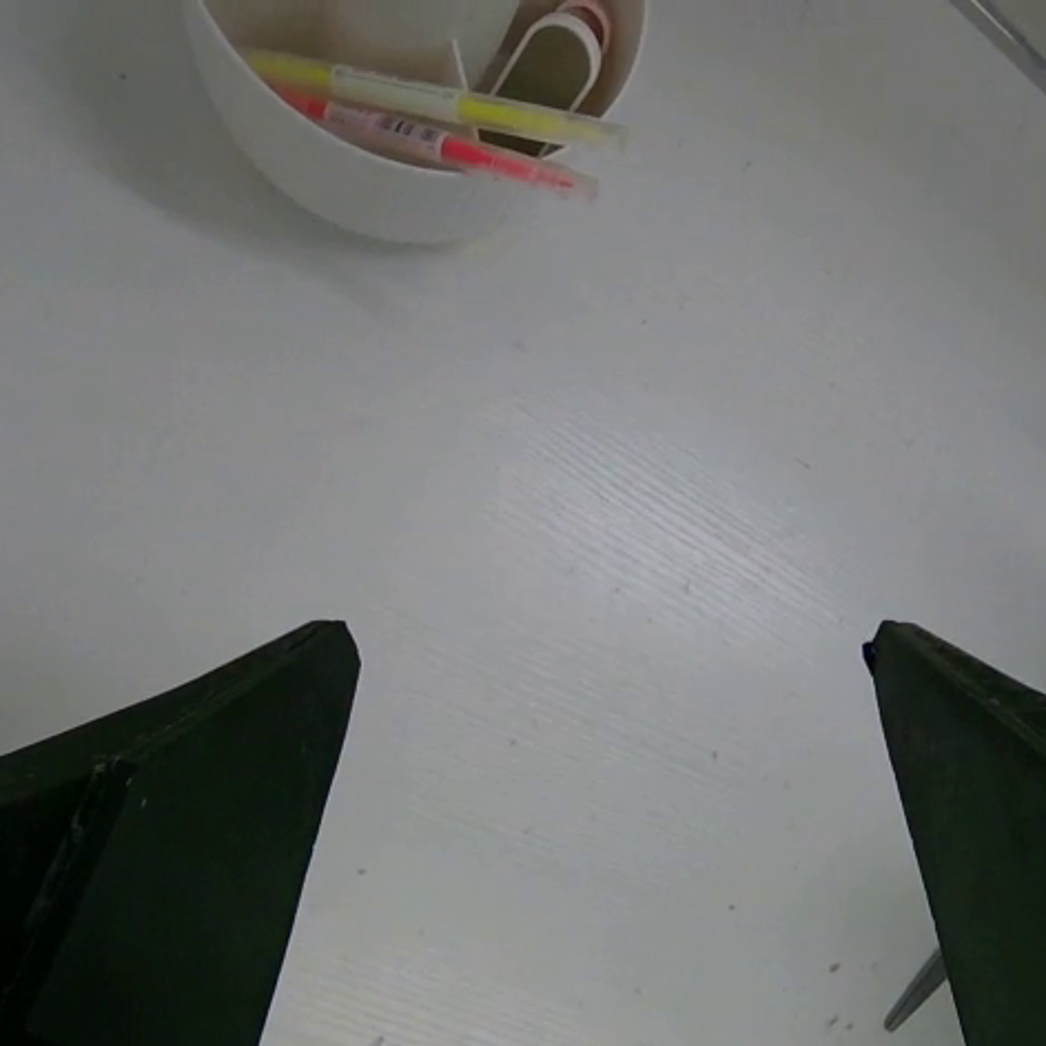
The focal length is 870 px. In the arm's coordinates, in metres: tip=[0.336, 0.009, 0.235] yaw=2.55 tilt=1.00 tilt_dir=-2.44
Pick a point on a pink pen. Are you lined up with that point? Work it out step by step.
Pink pen: pixel (386, 131)
Where the gripper would land if lowered vertically: (417, 613)
Gap right in the image ≈ -0.024 m
Gap up in the image ≈ 0.154 m
Image right, in the arm's axes = (cos(yaw), sin(yaw)) = (cos(2.55), sin(2.55)) = (-0.830, 0.558)
Image up, in the arm's axes = (-sin(yaw), cos(yaw)) = (-0.558, -0.830)
Move = gap right × image right + gap up × image up = -0.024 × (-0.830, 0.558) + 0.154 × (-0.558, -0.830) = (-0.066, -0.141) m
New position = tip + move = (0.336, 0.009) + (-0.066, -0.141) = (0.270, -0.132) m
Length of the move = √((-0.066)² + (-0.141)²) = 0.156 m
Lined up (within 0.02 m)? 0.156 ≥ 0.02, so no
